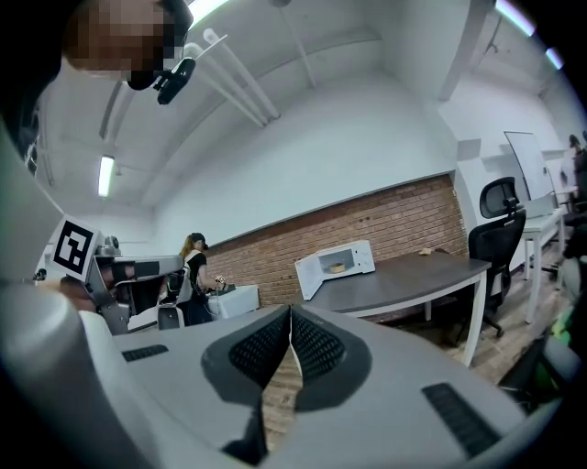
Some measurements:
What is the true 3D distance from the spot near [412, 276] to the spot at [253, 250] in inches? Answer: 63.0 in.
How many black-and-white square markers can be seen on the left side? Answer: One
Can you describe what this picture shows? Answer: A wide-angle view past a gripper's jaws shows a room with white walls and a brick-patterned lower section, a table with an open white box-like object on it, a black office chair, and people working.
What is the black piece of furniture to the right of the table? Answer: An office chair
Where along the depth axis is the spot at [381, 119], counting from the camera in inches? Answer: 40.6 in.
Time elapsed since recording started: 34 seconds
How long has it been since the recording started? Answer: 34 seconds
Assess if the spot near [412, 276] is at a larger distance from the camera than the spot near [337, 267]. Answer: No.
